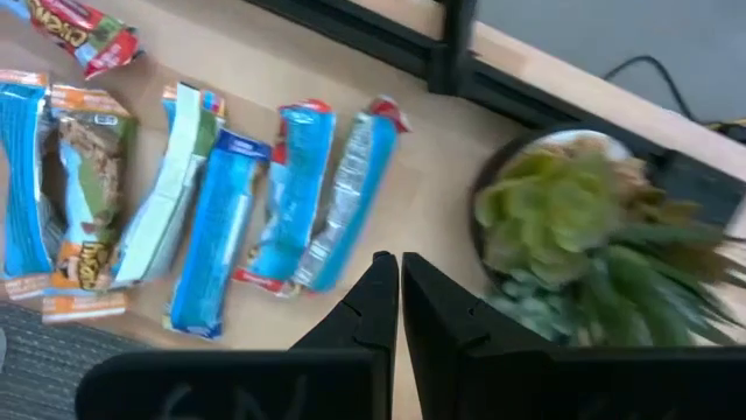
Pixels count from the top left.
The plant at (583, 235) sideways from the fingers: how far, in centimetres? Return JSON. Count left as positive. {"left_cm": -9.0}
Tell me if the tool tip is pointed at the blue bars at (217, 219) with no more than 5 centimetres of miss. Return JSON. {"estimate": false}
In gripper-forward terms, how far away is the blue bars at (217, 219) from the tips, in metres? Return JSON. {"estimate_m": 0.113}
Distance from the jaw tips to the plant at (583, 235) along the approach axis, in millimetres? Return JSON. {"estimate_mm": 67}
